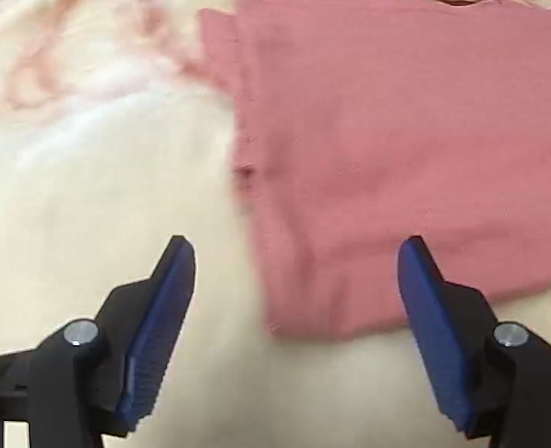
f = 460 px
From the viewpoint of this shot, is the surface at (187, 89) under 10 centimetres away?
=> No.
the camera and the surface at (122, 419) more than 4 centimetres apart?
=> Yes.
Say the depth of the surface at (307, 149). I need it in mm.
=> Approx. 215 millimetres.
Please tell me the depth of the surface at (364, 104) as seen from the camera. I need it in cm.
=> Approx. 24 centimetres.
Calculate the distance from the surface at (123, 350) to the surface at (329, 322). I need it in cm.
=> Approx. 9 centimetres.
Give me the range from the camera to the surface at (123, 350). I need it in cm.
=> Approx. 8 centimetres.
